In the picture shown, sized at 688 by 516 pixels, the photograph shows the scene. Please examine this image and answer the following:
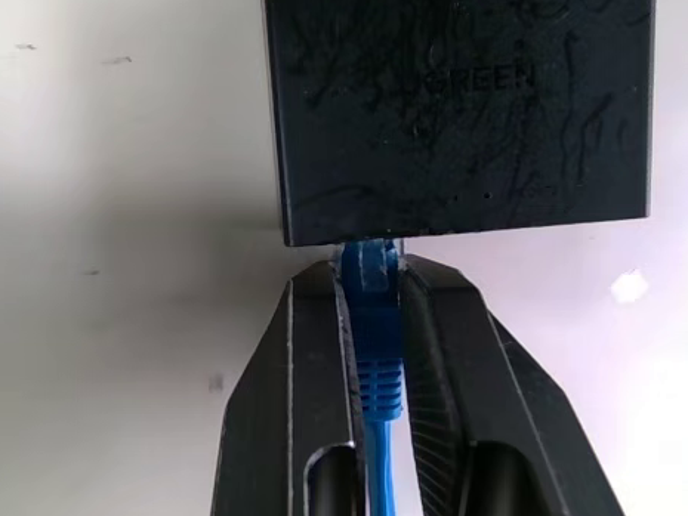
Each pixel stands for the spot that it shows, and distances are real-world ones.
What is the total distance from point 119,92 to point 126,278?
0.101 feet

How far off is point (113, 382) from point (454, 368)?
61 millimetres

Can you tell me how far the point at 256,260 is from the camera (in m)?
0.10

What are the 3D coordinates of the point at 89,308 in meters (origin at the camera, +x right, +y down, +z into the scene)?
(-0.043, 0.009, 0.096)

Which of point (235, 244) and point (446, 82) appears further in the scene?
point (235, 244)

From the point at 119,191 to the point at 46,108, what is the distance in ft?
0.06

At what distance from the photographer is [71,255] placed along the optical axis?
0.09m

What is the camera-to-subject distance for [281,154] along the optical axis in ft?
0.24

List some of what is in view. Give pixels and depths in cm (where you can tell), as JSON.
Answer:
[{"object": "small black box", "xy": [457, 67], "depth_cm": 7.2}, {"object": "blue Ethernet cable", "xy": [378, 383]}]

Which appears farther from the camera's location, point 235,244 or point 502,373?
point 235,244

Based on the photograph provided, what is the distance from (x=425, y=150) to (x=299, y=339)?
0.093ft

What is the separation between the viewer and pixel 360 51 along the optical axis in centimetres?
7.0

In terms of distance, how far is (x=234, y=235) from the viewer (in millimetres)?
100

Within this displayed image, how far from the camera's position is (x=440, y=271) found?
0.09 meters

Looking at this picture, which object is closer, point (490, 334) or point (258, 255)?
point (490, 334)

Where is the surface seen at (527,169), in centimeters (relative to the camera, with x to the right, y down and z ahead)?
(2.3, -1.1, 7.7)

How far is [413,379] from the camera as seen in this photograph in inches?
3.10

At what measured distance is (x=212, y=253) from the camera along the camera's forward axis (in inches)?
3.92
